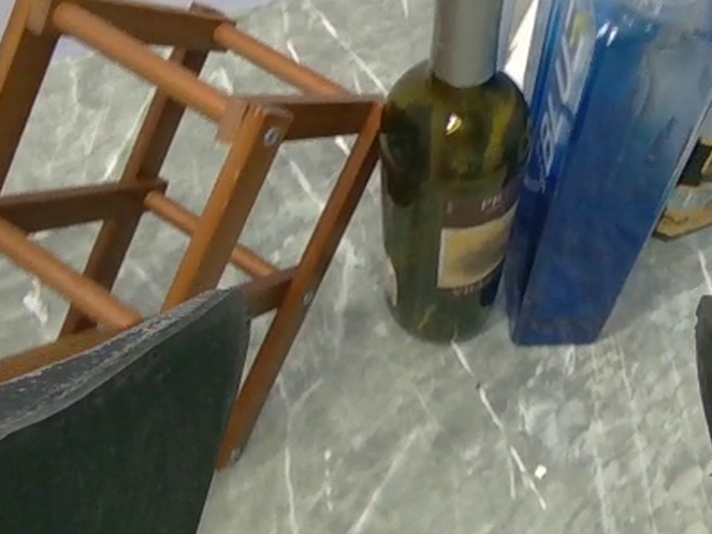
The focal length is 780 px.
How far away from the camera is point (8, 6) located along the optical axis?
0.60 meters

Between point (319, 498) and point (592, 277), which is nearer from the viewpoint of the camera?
point (592, 277)

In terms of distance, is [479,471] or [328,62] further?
[328,62]

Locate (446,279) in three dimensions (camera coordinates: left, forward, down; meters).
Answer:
(-0.051, 0.428, 0.007)

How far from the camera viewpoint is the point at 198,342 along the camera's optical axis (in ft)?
0.44

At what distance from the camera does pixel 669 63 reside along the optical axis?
0.920 feet

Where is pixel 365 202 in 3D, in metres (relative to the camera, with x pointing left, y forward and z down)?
(-0.009, 0.571, -0.047)

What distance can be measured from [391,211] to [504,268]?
12.0cm

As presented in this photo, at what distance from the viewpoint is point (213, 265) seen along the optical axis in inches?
13.15

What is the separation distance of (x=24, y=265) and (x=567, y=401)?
1.024 ft

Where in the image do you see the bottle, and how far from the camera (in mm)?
[470,311], 469 mm

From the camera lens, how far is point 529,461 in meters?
0.47

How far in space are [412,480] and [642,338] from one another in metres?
0.18

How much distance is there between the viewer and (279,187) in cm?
57.7

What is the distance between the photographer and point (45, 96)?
63.1 centimetres

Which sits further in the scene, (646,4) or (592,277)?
(592,277)

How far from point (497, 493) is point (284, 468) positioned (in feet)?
0.41

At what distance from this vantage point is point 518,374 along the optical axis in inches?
19.55
